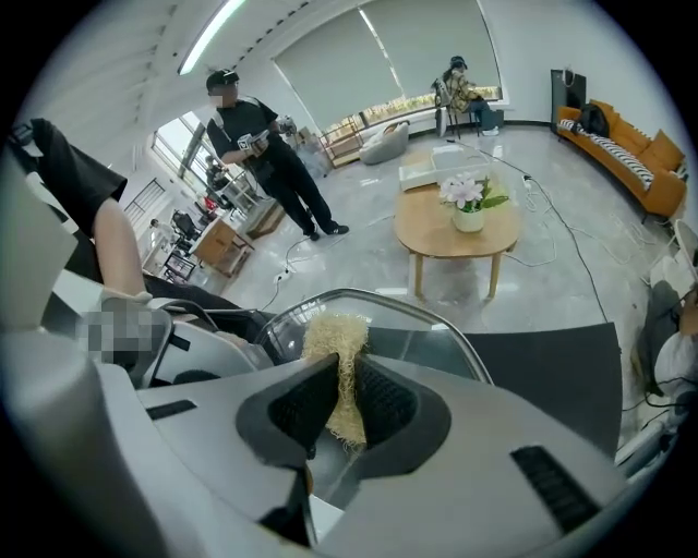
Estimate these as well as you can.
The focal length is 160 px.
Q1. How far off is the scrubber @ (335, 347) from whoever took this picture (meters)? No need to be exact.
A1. 0.11

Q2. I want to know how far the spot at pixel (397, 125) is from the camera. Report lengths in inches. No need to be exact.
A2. 80

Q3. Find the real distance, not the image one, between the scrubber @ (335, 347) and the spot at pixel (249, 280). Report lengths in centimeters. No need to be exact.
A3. 230

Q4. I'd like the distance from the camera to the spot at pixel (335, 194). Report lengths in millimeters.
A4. 2272

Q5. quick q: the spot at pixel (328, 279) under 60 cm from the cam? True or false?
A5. False

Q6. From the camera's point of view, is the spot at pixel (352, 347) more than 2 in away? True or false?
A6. True

